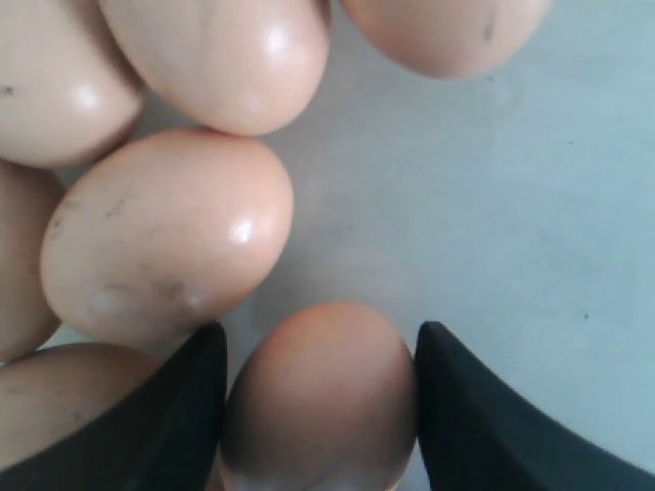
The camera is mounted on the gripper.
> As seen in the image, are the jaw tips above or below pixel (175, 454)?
above
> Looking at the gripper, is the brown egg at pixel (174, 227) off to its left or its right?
left
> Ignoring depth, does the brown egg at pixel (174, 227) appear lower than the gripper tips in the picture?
no
